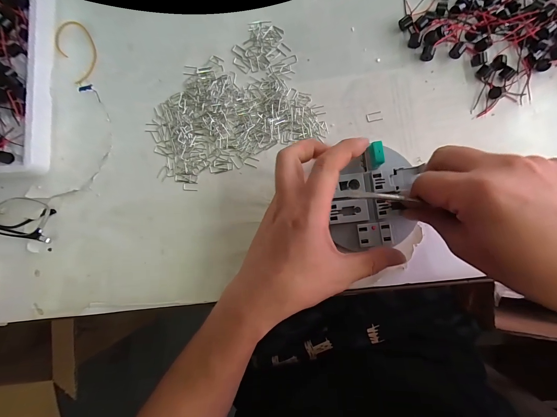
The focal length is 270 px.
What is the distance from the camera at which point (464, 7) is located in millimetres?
269

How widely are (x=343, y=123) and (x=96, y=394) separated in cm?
110.3

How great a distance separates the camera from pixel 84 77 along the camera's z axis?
298 mm

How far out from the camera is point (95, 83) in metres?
0.298

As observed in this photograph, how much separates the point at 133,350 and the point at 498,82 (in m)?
1.188

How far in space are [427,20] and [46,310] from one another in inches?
19.08

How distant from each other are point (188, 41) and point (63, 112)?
158mm

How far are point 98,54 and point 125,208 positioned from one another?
0.594 ft

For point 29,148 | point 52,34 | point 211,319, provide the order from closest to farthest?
point 211,319
point 29,148
point 52,34

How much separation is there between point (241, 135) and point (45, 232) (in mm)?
221

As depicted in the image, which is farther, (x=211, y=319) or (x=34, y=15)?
(x=34, y=15)

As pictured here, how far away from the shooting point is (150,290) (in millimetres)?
277

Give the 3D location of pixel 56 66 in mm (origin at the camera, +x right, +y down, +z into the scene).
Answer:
(-245, -156, 295)

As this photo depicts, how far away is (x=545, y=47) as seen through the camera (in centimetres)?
26.2

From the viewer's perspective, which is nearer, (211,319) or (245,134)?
(211,319)

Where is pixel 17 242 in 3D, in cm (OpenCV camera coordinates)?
(-26.0, 3.4, 26.7)

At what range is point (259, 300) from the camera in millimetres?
201

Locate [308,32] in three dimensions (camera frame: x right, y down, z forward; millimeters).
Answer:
(32, -189, 287)

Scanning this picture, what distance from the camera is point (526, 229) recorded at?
146 millimetres

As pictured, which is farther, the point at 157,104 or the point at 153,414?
the point at 157,104

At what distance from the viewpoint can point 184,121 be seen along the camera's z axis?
0.284 m

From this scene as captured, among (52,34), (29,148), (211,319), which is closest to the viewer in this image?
(211,319)

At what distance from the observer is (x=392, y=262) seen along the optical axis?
0.727ft
